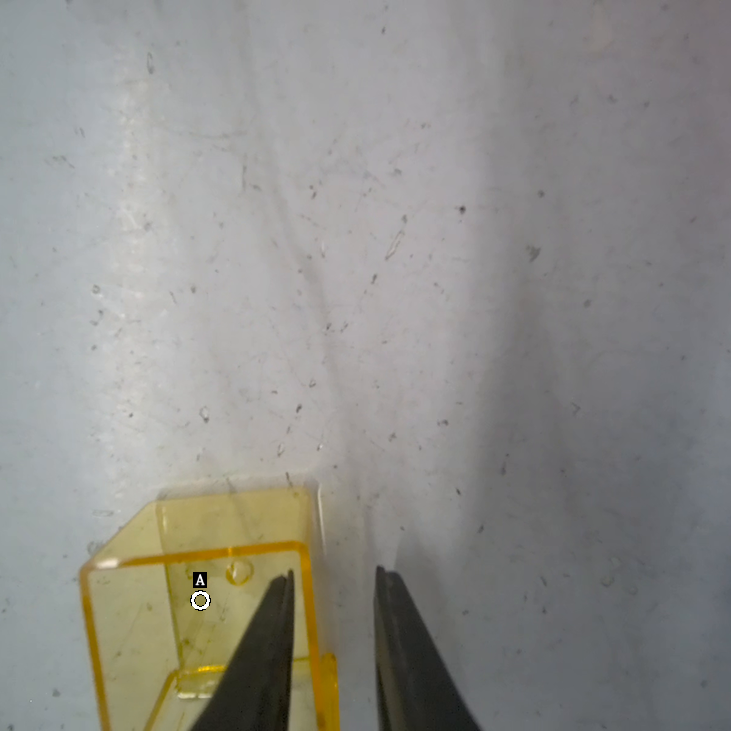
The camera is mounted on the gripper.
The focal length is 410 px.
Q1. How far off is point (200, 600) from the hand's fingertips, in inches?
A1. Approximately 1.4 inches.

